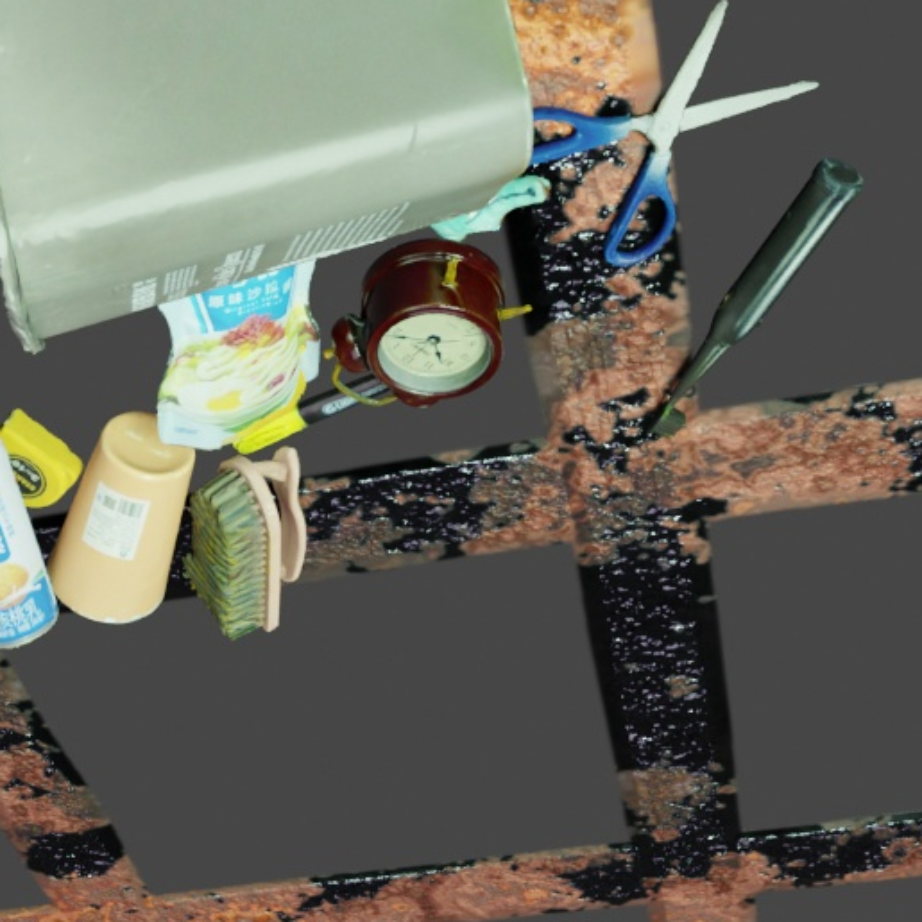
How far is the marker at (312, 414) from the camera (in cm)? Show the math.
Edge pixels: (229, 445), (388, 387)
Physical span parallel to the image plane ≈ 10.2 cm
Span in the image = √((388 - 229)² + (445 - 387)²) = 169 px
Focal length ≈ 1640 px
Depth = focal length · physical span / span in the image = 1640 · 10.2 / 169 = 99.0 cm
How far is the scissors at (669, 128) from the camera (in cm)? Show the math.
Edge pixels: (804, 80), (623, 267)
Physical span parallel to the image plane ≈ 13.6 cm
Span in the image = √((804 - 623)² + (267 - 80)²) = 260 px
Depth = focal length · physical span / span in the image = 1640 · 13.6 / 260 = 85.8 cm
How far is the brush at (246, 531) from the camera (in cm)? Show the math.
Edge pixels: (242, 456), (242, 637)
Physical span parallel to the image plane ≈ 11.5 cm
Span in the image = 637 - 456 = 181 px
Depth = focal length · physical span / span in the image = 1640 · 11.5 / 181 = 104.2 cm
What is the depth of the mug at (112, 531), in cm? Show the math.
Edge pixels: (146, 412), (94, 621)
Physical span parallel to the image plane ≈ 13.5 cm
Span in the image = √((146 - 94)² + (621 - 412)²) = 215 px
Depth = focal length · physical span / span in the image = 1640 · 13.5 / 215 = 103.0 cm
